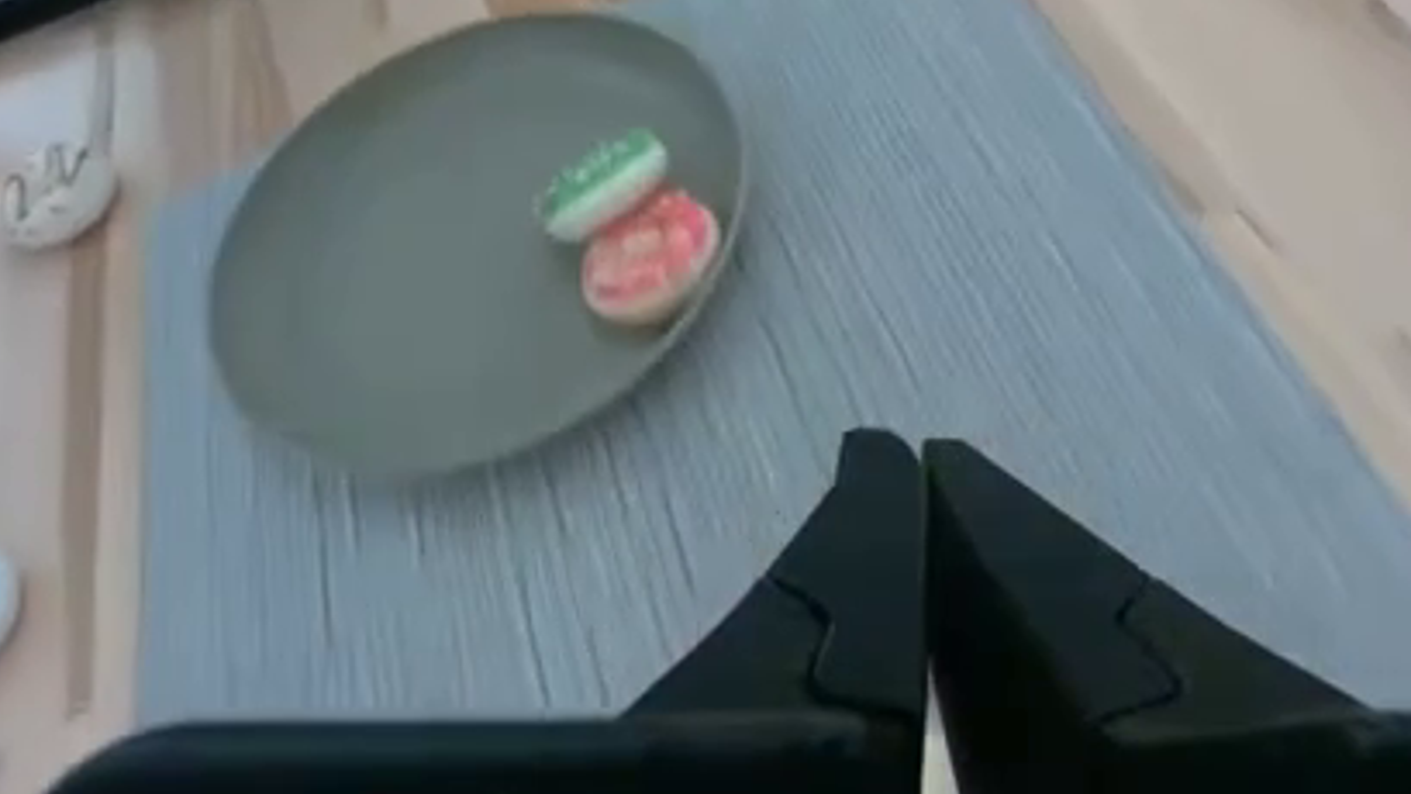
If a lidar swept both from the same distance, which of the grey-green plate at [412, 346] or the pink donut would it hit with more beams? the grey-green plate
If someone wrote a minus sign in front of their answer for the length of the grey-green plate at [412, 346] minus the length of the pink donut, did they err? yes
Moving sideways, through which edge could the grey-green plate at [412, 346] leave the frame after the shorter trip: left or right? left
